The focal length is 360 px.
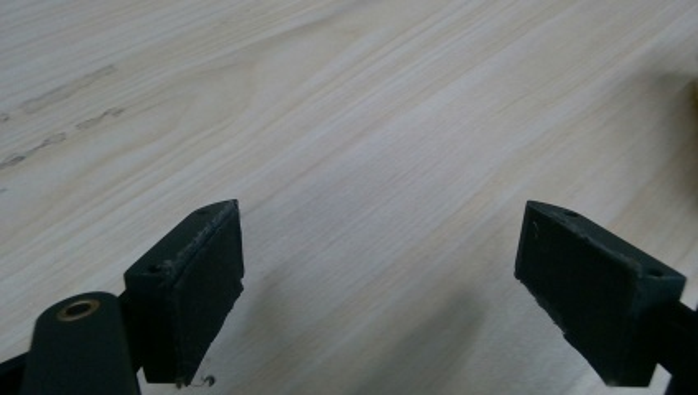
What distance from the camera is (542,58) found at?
6.52 inches

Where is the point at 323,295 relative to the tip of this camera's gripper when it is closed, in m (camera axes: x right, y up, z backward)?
(-0.018, -0.024, -0.002)

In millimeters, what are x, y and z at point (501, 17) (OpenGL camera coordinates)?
(77, 91, -179)

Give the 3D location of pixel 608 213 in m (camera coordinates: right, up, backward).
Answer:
(0.094, -0.006, -0.129)

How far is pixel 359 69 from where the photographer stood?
161mm

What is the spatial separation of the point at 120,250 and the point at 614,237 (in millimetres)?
141

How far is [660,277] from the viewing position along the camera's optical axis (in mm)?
61

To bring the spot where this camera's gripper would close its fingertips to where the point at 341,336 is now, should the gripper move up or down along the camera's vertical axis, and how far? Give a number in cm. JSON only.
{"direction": "down", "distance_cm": 3.5}

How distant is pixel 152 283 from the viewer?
62 millimetres

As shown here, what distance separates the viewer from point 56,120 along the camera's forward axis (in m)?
0.146

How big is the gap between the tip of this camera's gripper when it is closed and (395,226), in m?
0.015

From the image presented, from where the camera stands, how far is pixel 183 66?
16.1 cm

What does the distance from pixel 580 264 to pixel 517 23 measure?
14.8 cm

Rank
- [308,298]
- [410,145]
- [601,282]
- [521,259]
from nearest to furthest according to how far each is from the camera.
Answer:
[601,282], [521,259], [308,298], [410,145]

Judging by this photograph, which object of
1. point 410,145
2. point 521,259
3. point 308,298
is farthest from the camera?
point 410,145

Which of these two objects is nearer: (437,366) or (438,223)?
(437,366)

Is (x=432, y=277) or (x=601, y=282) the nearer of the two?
(x=601, y=282)

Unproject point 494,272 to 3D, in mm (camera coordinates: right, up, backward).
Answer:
(48, -25, -119)

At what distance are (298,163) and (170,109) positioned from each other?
6.2 cm

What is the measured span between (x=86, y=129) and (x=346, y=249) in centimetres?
11.8

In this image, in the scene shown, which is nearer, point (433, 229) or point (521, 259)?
point (521, 259)

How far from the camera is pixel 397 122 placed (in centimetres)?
14.7

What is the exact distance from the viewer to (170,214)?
0.127 meters

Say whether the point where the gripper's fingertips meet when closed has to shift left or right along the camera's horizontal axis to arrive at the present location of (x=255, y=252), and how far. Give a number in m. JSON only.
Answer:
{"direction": "left", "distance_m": 0.041}

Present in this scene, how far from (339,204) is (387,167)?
2.4cm

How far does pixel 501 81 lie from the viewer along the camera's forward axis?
0.520 feet
